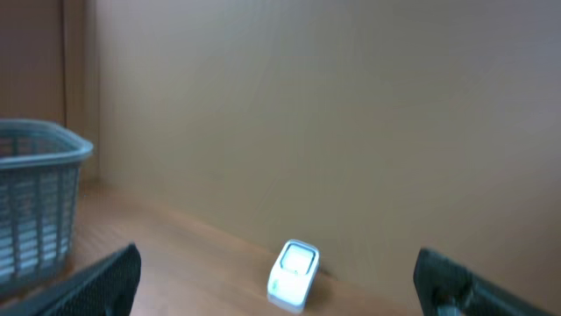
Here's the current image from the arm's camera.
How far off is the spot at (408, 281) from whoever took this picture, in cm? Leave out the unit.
67.3

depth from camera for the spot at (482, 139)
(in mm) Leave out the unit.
559

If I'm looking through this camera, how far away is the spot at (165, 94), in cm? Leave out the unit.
87.2

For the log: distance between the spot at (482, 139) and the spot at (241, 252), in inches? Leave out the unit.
25.3

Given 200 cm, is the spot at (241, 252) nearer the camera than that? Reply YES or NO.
YES

